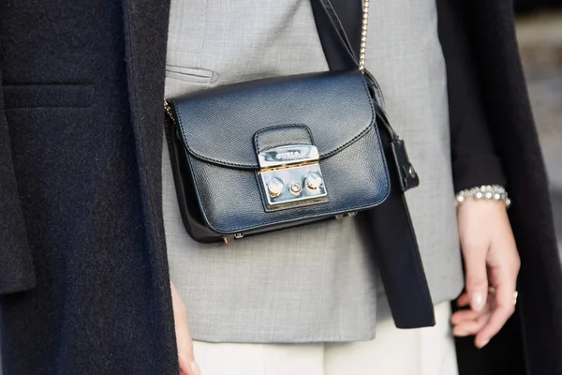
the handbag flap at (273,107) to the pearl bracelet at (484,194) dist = 261 millimeters
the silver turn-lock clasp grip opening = 53 millimeters
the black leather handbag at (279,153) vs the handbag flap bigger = the black leather handbag
